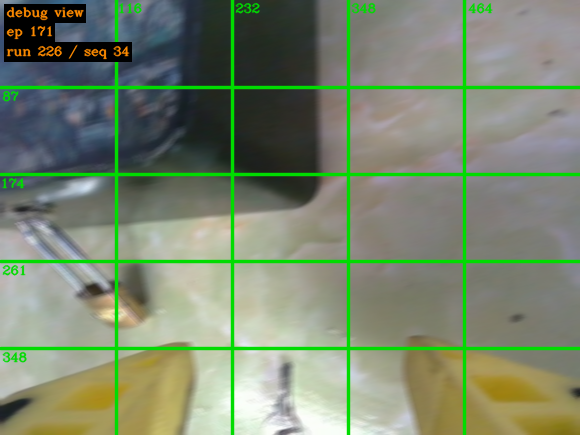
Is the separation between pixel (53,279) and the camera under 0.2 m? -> No.
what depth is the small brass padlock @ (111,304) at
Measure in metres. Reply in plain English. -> The depth is 0.180 m.
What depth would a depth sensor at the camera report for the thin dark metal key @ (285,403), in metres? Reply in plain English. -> The depth is 0.152 m.
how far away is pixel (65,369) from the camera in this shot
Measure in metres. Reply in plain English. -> 0.222 m or so.
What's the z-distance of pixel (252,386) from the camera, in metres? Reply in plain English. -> I'd say 0.160 m.
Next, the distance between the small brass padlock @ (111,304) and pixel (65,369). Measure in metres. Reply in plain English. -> They're about 0.084 m apart.
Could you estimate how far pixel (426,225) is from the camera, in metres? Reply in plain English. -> 0.136 m, roughly.
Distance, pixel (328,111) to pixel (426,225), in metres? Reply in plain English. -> Just about 0.067 m.
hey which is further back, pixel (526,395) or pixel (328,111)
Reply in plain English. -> Pixel (328,111) is the more distant one.
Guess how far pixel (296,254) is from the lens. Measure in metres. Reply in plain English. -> 0.159 m or so.
